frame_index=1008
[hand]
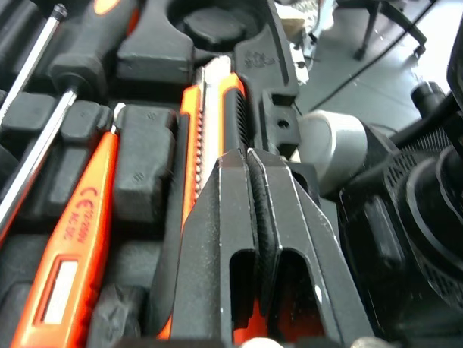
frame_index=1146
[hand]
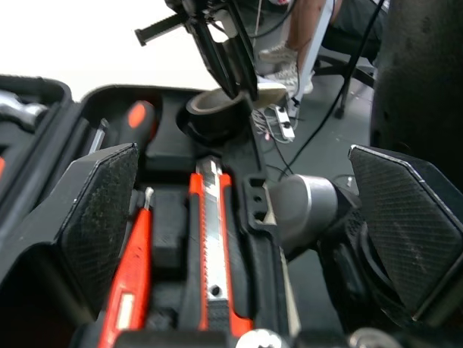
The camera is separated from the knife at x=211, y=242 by 17.6 cm.
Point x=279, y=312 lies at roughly 15.2 cm from the camera.
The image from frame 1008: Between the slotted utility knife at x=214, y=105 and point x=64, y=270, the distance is 7.8 cm.
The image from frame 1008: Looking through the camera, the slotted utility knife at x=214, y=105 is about 12.1 cm away.
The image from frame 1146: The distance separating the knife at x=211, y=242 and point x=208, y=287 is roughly 2.8 cm.
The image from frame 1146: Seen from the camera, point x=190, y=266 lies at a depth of 16.4 cm.
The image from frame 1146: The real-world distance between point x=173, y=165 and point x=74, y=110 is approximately 9.6 cm.
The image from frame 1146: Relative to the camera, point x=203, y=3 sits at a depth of 20.2 cm.
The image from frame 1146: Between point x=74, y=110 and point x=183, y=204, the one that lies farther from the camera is point x=74, y=110.
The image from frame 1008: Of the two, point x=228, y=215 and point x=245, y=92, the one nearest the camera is point x=228, y=215.
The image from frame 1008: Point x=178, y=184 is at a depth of 10.6 cm.
